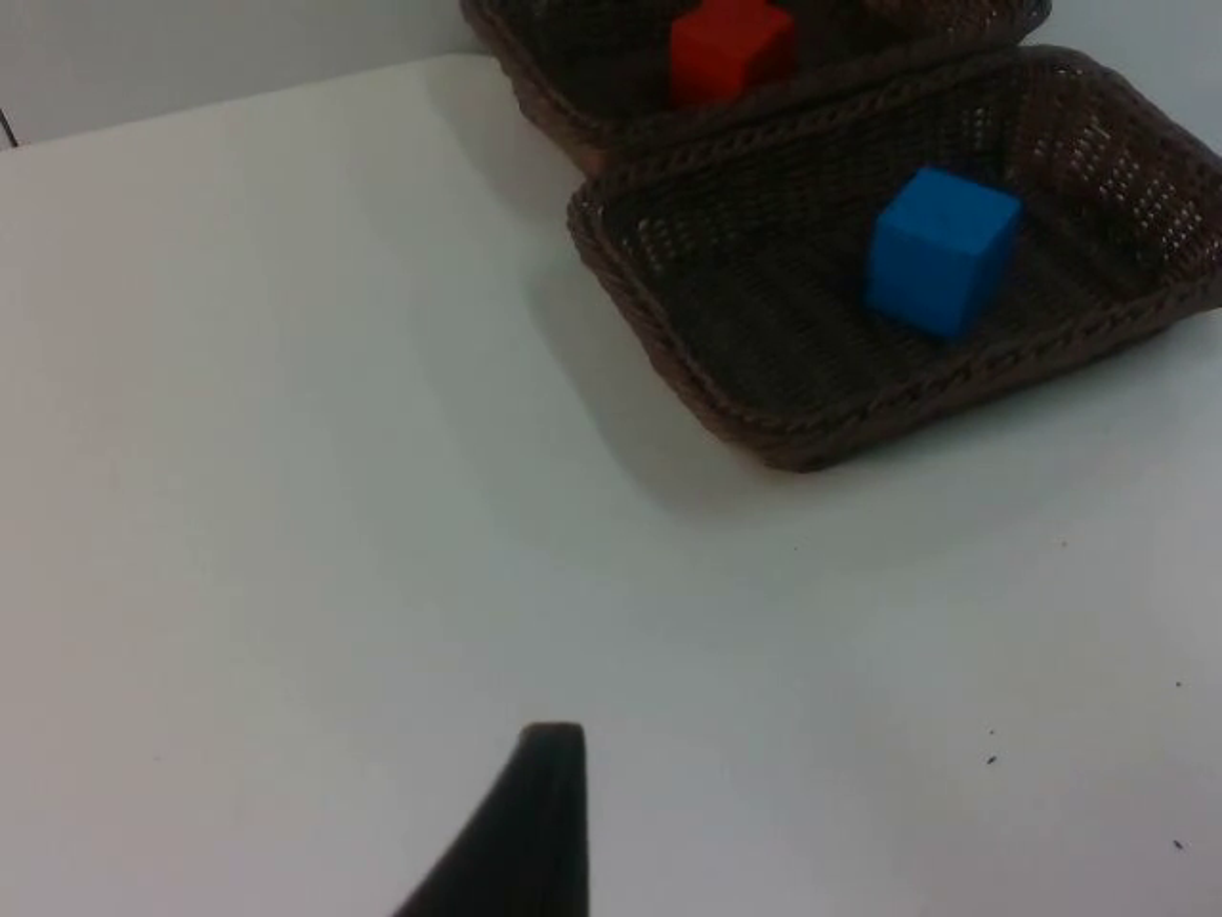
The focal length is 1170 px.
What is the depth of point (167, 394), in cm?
56.0
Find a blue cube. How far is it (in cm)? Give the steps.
Pixel: (944, 237)
Endpoints: (913, 325), (964, 181)
Span in pixels = √((964 - 913)² + (325 - 181)²) = 153 px
Actual span ≈ 6.9 cm
Distance from the camera = focal length · actual span / span in pixels = 1170 · 6.9 / 153 = 52.8 cm
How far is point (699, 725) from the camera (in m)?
0.441
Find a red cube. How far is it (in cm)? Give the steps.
Pixel: (732, 46)
Endpoints: (671, 52), (795, 52)
Span in pixels = 795 - 671 = 124 px
Actual span ≈ 6.8 cm
Distance from the camera = focal length · actual span / span in pixels = 1170 · 6.8 / 124 = 64.2 cm
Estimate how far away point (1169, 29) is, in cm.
74.8
